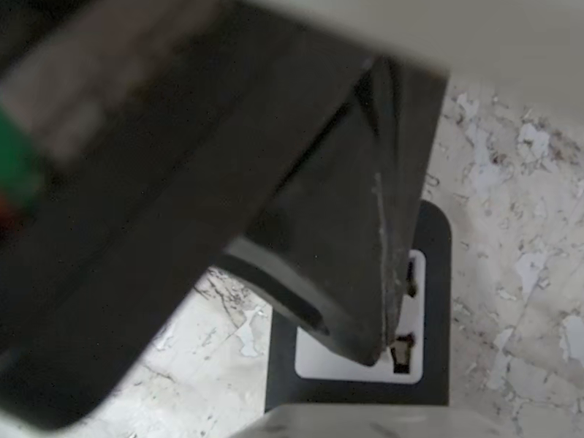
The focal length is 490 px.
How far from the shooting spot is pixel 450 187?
0.17 m

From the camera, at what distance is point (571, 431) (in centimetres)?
14.3

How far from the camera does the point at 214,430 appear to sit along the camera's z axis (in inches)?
6.31

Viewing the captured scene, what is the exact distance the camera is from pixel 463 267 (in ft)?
0.52

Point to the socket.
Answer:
(433,387)
